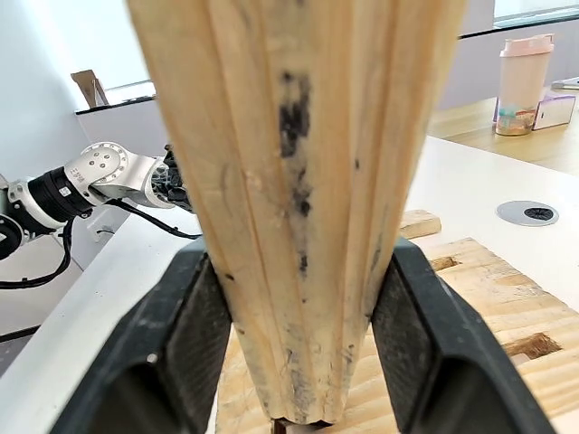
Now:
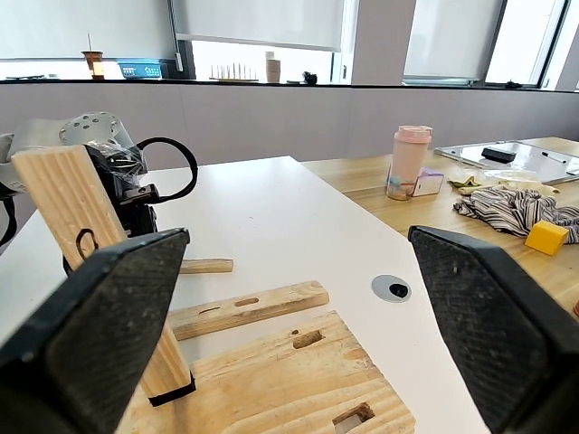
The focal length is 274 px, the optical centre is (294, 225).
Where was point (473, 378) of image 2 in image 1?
on the gripper
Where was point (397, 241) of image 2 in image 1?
[524, 169]
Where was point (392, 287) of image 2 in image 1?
[528, 211]
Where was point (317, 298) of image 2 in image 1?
[426, 224]
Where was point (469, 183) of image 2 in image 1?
out of view
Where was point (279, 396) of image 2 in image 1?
hidden
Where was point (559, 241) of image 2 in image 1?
out of view
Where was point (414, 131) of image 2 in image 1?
[529, 40]
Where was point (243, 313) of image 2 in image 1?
hidden
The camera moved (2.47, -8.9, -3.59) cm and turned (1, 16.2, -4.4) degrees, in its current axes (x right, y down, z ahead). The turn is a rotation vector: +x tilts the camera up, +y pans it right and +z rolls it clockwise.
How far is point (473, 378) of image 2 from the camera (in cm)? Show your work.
In image 1: it moves with the camera, so can't triangulate
Depth ≈ 6.8 cm
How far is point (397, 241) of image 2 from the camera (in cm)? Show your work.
In image 1: (524, 169)
Lens distortion: small
Without the rotation = (524, 169) rotated by (-1, -16.2, 4.4) degrees = (417, 195)
Parallax in y = 195 - 241 = -46 px
Pixels from centre = 195 - 225 = -30 px
Depth = (focal length × move down - pixels from centre × move ahead) / parallax = (274 × (-8.9) - (-30) × (-3.59)) / (-46) = (-2438.6 - 107.7) / (-46) = -2546.3 / (-46) = 55.4 cm
